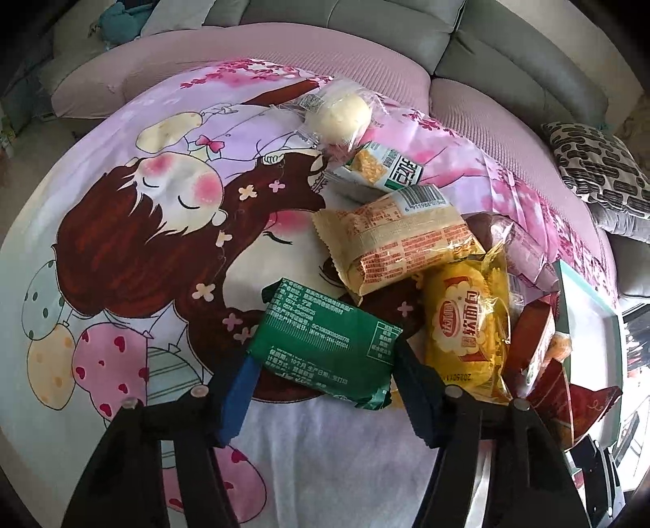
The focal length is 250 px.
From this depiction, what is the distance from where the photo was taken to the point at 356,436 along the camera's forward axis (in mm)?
116

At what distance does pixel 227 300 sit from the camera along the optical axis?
13.3cm

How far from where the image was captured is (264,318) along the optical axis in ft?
0.344

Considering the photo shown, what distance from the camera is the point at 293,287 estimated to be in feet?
0.370

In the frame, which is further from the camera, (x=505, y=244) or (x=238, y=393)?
(x=505, y=244)

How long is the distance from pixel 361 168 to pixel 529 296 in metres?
0.201

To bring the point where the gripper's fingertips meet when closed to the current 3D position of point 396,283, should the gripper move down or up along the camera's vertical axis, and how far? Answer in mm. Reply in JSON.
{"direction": "up", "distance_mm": 32}

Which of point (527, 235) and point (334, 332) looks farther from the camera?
point (527, 235)

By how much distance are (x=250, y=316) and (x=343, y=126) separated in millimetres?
154

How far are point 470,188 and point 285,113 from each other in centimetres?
20.6

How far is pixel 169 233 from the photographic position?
13.7cm

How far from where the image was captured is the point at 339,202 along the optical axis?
6.89 inches

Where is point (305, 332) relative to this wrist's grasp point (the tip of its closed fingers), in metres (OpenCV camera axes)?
(-0.008, -0.012, -0.026)

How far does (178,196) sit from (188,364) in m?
0.113

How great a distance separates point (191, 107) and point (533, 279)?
1.186 feet

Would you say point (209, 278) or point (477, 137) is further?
point (477, 137)

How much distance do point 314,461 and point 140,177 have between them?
226 millimetres

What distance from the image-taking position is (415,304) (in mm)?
156

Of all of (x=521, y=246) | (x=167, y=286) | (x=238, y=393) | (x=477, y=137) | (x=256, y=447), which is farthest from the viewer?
(x=477, y=137)

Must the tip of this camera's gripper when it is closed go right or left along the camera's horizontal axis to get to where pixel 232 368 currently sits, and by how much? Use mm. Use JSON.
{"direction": "left", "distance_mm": 34}

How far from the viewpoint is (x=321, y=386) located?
0.099 metres

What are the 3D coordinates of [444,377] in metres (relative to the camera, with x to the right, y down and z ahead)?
(0.060, 0.049, 0.107)

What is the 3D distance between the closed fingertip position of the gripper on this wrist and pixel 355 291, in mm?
34

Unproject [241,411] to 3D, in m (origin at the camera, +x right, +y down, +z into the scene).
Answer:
(-0.030, 0.048, 0.079)

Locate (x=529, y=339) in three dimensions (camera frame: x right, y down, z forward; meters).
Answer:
(0.141, 0.041, 0.125)

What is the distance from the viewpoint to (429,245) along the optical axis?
0.441 feet

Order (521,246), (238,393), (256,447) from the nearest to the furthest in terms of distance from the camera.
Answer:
(238,393) → (256,447) → (521,246)
